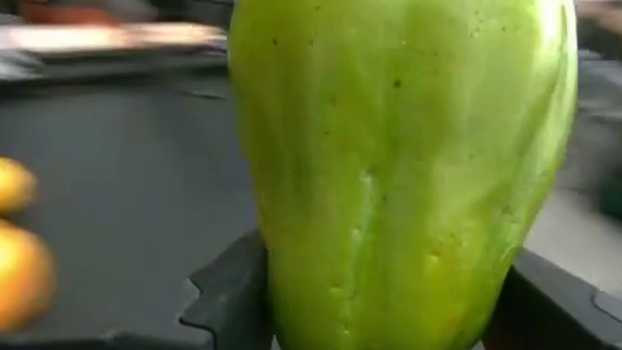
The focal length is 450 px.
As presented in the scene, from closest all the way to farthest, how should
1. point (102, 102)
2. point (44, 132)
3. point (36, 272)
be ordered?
point (36, 272) < point (44, 132) < point (102, 102)

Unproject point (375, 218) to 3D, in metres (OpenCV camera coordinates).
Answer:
(0.010, 0.007, 0.068)

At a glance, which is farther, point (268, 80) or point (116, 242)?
point (116, 242)

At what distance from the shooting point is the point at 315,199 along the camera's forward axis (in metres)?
0.071

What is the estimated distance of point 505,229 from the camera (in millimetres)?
71

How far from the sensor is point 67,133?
1.590 feet

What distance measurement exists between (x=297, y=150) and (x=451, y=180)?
0.079ft

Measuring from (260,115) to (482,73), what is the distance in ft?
0.118

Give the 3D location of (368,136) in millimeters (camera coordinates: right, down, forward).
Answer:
(9, -6, 67)

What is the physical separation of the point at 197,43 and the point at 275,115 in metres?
0.657

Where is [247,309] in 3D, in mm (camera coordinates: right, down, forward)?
(-10, 22, 73)

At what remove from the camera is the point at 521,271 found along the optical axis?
0.260ft

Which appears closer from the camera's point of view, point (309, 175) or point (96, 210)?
point (309, 175)

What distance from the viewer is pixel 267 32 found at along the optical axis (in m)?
0.070

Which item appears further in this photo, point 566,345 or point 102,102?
point 102,102

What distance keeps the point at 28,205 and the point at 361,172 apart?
0.415m

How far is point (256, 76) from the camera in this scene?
0.073 meters

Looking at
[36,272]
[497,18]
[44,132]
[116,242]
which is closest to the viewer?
[497,18]

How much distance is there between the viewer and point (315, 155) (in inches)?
2.74

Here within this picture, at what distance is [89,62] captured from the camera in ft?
1.920

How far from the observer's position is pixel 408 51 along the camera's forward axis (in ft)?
0.208

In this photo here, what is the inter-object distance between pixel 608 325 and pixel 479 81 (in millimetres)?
39
